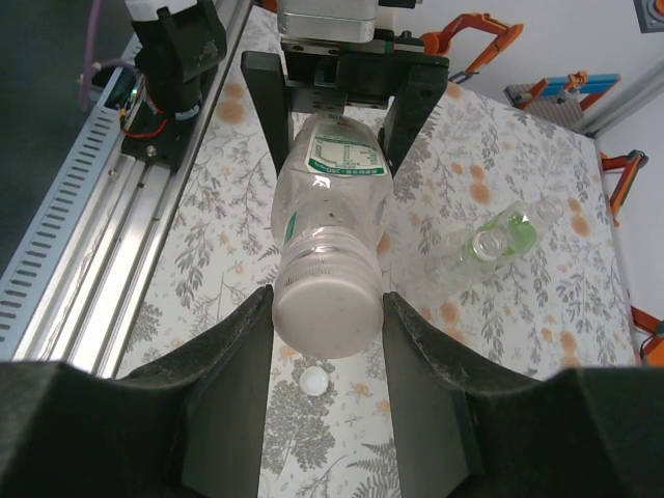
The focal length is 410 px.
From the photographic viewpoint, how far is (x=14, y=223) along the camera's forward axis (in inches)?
16.76

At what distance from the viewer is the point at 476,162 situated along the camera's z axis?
0.686 m

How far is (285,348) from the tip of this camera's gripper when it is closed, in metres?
0.333

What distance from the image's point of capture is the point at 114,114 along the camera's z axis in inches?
20.16

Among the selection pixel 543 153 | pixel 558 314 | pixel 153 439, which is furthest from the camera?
pixel 543 153

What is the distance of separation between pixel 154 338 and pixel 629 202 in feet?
2.726

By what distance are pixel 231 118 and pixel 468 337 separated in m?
0.440

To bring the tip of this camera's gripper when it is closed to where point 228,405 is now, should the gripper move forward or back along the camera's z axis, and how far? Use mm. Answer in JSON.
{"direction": "back", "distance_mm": 64}

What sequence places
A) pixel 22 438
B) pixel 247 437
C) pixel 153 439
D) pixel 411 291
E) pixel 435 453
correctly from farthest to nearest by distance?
1. pixel 411 291
2. pixel 247 437
3. pixel 435 453
4. pixel 153 439
5. pixel 22 438

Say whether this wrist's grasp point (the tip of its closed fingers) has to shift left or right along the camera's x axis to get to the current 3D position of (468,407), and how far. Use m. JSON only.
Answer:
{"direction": "right", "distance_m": 0.021}

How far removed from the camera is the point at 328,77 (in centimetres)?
26.1

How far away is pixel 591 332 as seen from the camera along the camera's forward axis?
2.030 feet

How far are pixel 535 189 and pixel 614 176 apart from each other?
22.6 cm

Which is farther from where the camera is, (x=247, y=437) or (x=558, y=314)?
(x=558, y=314)

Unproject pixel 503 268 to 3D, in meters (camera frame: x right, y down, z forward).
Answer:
(0.256, 0.031, 0.613)

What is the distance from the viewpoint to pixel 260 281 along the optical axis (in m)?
0.486

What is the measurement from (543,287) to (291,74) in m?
0.532

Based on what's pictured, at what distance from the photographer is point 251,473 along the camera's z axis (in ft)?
0.361

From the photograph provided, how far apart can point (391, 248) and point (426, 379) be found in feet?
1.595

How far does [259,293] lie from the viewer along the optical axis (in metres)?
0.141

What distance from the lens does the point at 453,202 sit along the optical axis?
63.4 cm

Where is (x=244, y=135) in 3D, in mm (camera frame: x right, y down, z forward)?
(-124, -154, 561)

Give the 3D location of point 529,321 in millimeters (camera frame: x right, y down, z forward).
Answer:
(284, 107, 589)

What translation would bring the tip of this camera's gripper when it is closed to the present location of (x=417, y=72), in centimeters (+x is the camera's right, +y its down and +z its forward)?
(4.7, -11.4, 7.1)

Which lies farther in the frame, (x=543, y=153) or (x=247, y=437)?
(x=543, y=153)

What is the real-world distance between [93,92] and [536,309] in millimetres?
678

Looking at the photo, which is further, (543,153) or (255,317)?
(543,153)
